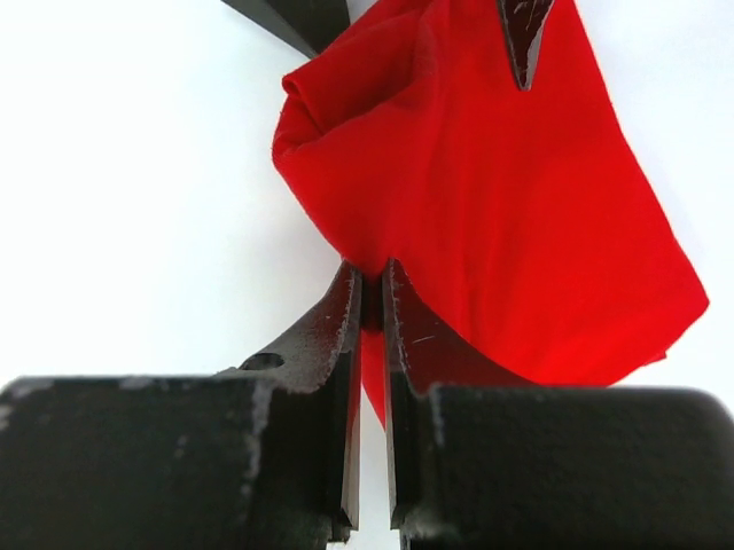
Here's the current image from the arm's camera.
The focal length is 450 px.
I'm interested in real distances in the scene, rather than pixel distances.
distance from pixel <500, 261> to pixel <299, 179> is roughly 14.4cm
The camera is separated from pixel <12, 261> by 22.4cm.
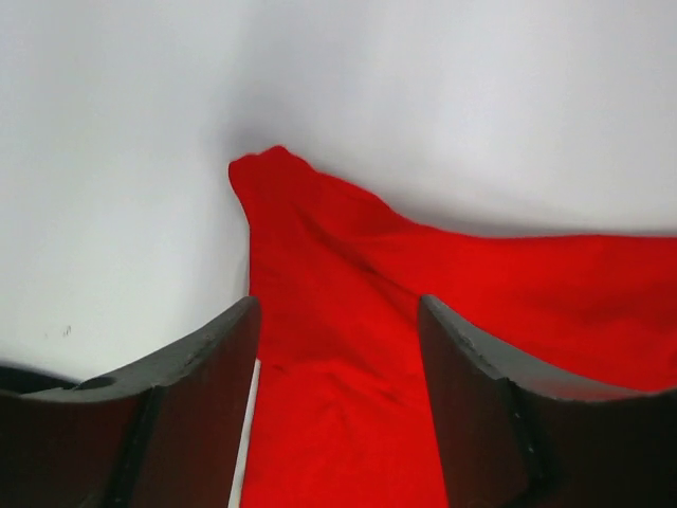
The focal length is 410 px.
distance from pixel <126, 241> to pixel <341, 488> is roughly 23.0cm
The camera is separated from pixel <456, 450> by 10.5cm.
